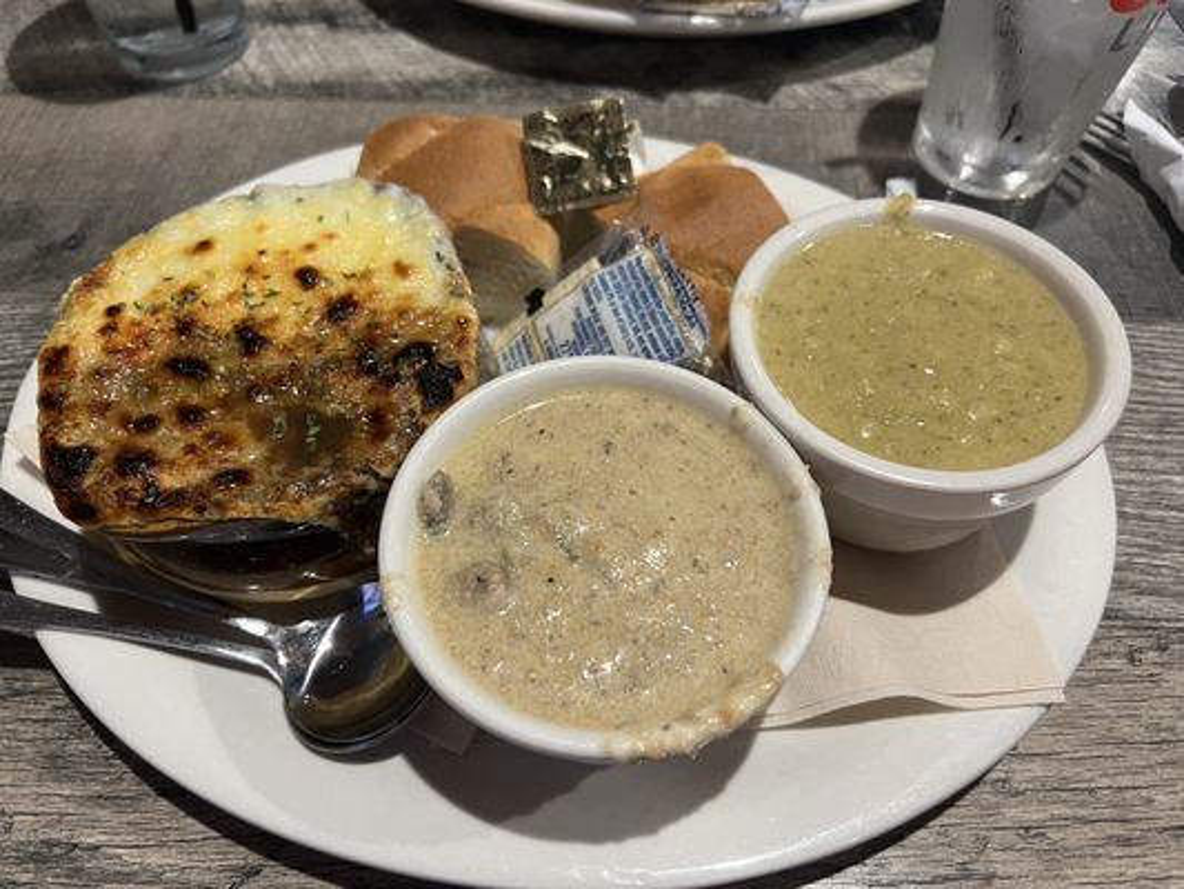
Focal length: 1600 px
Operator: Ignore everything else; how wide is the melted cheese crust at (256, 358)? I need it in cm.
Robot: 11.6 centimeters wide.
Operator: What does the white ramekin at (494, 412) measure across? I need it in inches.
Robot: It's about 4.0 inches across.
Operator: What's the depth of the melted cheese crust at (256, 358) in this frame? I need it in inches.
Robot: About 16.1 inches.
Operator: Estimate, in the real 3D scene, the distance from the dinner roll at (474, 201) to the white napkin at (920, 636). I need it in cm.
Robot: ~18.7 centimeters
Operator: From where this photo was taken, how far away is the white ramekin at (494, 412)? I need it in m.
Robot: About 0.395 meters.
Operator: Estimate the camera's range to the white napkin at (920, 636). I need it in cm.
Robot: It's about 40.0 centimeters away.
